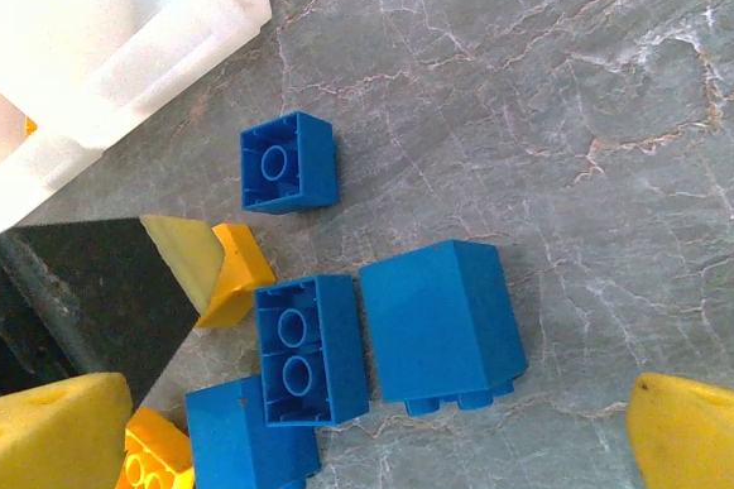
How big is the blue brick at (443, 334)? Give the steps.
Physical size ≈ 4.2 cm
Opposite edges: (422, 249), (462, 408)
Apparent size = √((462 − 422)² + (408 − 249)²) = 164 px
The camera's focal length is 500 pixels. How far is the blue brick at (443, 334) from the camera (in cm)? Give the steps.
Distance = focal length × physical size / apparent size = 500 × 4.2 / 164 = 12.8 cm
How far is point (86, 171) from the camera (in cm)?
31.1
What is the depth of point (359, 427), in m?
0.18
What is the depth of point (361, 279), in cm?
14.3
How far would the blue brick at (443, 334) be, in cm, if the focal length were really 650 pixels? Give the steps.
Distance = focal length × physical size / apparent size = 650 × 4.2 / 164 = 16.6 cm
